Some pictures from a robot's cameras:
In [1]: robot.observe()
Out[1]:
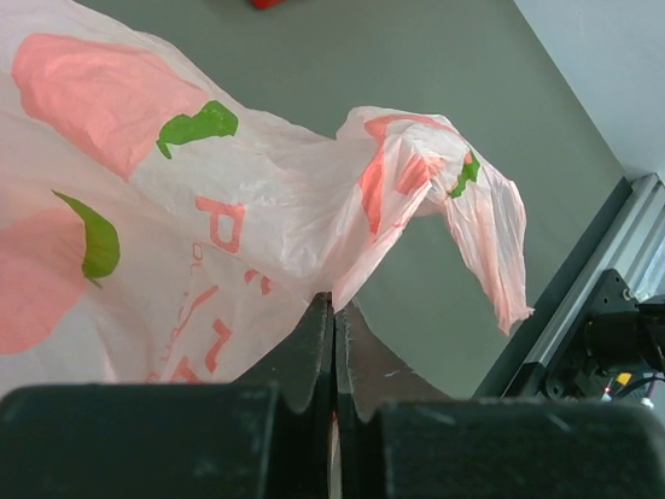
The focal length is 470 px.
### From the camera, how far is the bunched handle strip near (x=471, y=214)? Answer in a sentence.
Seen from the camera, the bunched handle strip near (x=471, y=214) lies at a depth of 184 millimetres.

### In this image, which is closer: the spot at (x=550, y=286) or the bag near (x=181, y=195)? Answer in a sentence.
Of the spot at (x=550, y=286) and the bag near (x=181, y=195), the camera is closer to the bag near (x=181, y=195).

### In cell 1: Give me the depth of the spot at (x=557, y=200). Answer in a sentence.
The distance between the lens and the spot at (x=557, y=200) is 553 millimetres.

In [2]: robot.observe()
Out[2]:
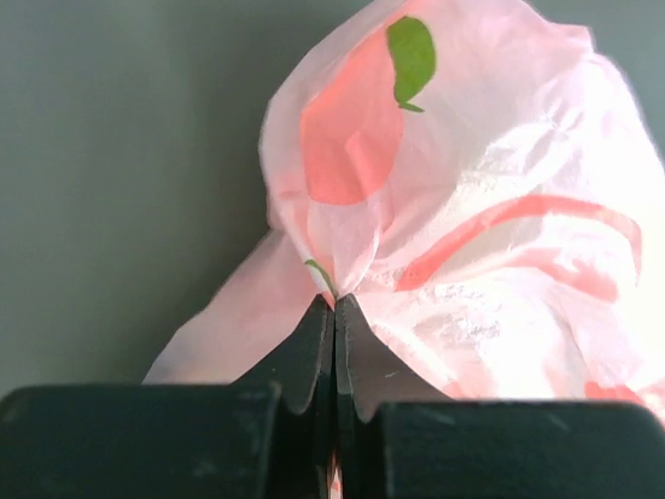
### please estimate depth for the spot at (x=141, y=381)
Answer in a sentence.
The spot at (x=141, y=381) lies at roughly 246 millimetres from the camera.

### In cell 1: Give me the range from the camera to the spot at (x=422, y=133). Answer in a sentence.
Seen from the camera, the spot at (x=422, y=133) lies at a depth of 154 millimetres.

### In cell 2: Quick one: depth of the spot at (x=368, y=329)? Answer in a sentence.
In camera coordinates, the spot at (x=368, y=329) has a depth of 116 millimetres.

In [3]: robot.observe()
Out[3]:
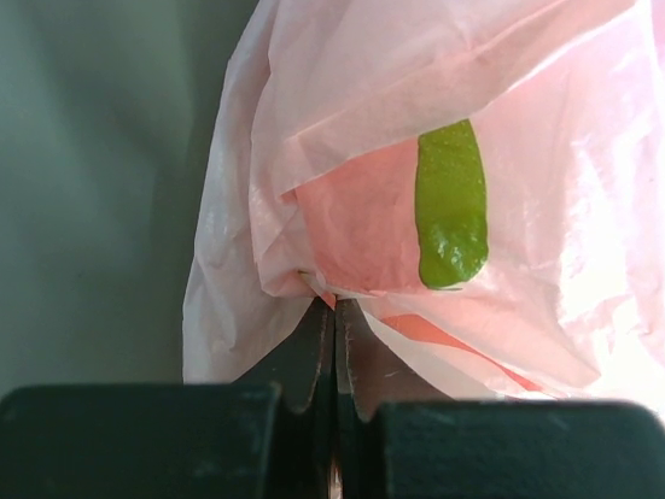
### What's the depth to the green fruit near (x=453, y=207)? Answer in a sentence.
The green fruit near (x=453, y=207) appears at a camera distance of 153 millimetres.

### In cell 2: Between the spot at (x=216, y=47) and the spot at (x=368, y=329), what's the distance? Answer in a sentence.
A string stretched from the spot at (x=216, y=47) to the spot at (x=368, y=329) would measure 172 millimetres.

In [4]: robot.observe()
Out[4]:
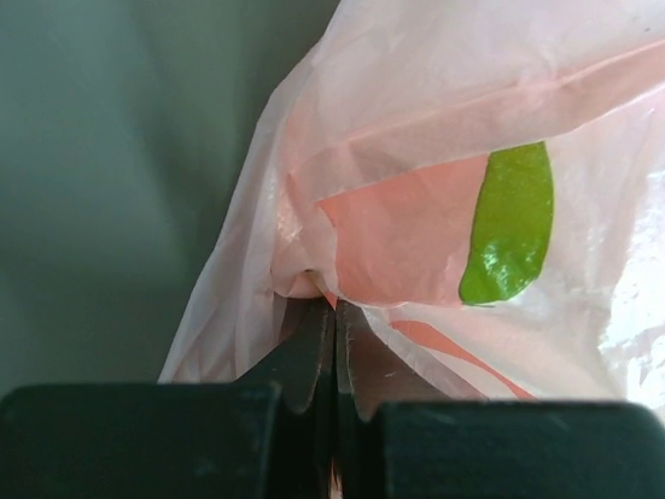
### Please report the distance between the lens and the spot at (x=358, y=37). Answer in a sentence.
The z-distance from the camera to the spot at (x=358, y=37) is 135 millimetres.

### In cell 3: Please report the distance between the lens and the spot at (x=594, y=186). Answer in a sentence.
The range from the camera to the spot at (x=594, y=186) is 165 millimetres.

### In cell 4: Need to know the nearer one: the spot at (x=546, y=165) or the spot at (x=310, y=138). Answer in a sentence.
For the spot at (x=546, y=165) versus the spot at (x=310, y=138), closer to the camera is the spot at (x=310, y=138).

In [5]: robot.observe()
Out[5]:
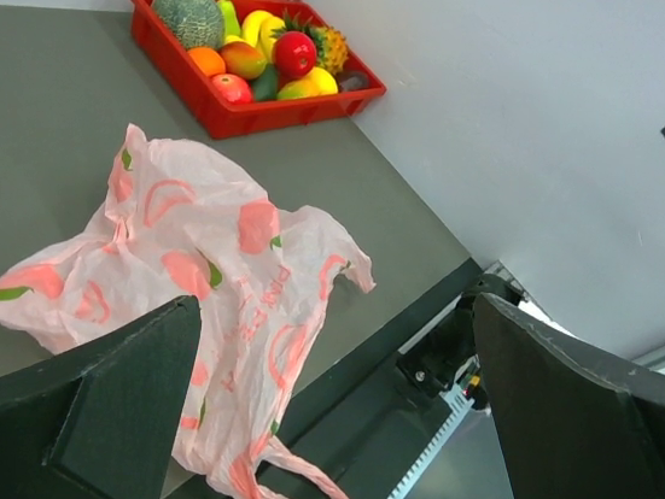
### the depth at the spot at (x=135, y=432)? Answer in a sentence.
The z-distance from the camera to the spot at (x=135, y=432) is 102 millimetres.

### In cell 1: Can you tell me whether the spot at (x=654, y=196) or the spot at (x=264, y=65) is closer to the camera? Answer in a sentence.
In the depth comparison of the spot at (x=654, y=196) and the spot at (x=264, y=65), the closer one is the spot at (x=264, y=65).

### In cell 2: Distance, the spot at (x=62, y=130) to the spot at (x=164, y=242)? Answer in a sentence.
Measured point to point, the spot at (x=62, y=130) and the spot at (x=164, y=242) are 67 millimetres apart.

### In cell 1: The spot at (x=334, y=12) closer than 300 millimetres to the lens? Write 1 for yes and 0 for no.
0

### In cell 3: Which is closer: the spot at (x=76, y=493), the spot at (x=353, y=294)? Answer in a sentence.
When the spot at (x=76, y=493) and the spot at (x=353, y=294) are compared by distance to the camera, the closer is the spot at (x=76, y=493).

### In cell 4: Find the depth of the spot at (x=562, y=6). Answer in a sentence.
The depth of the spot at (x=562, y=6) is 153 millimetres.

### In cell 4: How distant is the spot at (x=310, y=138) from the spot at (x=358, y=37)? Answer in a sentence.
The spot at (x=310, y=138) lies at a distance from the spot at (x=358, y=37) of about 33 millimetres.

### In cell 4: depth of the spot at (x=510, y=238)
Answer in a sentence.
The distance from the camera to the spot at (x=510, y=238) is 158 millimetres.

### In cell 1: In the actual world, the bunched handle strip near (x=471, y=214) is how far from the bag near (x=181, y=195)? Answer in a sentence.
The 3D distance between the bunched handle strip near (x=471, y=214) and the bag near (x=181, y=195) comes to 110 millimetres.

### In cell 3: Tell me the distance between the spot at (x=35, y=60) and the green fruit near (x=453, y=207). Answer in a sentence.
Measured point to point, the spot at (x=35, y=60) and the green fruit near (x=453, y=207) are 120 millimetres apart.

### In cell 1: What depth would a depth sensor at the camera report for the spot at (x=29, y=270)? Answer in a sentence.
The estimated depth of the spot at (x=29, y=270) from the camera is 254 millimetres.

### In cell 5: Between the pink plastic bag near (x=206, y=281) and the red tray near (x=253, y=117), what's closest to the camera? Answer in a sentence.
Weighing the pink plastic bag near (x=206, y=281) against the red tray near (x=253, y=117) for camera distance, the nearer is the pink plastic bag.

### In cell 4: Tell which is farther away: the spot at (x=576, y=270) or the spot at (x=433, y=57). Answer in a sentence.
Seen from the camera, of the spot at (x=576, y=270) and the spot at (x=433, y=57) the further one is the spot at (x=576, y=270).

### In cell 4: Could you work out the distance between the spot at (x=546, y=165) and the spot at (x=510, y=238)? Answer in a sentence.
The distance separating the spot at (x=546, y=165) and the spot at (x=510, y=238) is roughly 28 millimetres.

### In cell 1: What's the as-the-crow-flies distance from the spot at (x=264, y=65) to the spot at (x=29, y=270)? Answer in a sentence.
The estimated distance from the spot at (x=29, y=270) to the spot at (x=264, y=65) is 245 millimetres.

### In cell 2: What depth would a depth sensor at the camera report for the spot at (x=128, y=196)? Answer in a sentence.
Along the camera's viewing axis, the spot at (x=128, y=196) is 221 millimetres out.

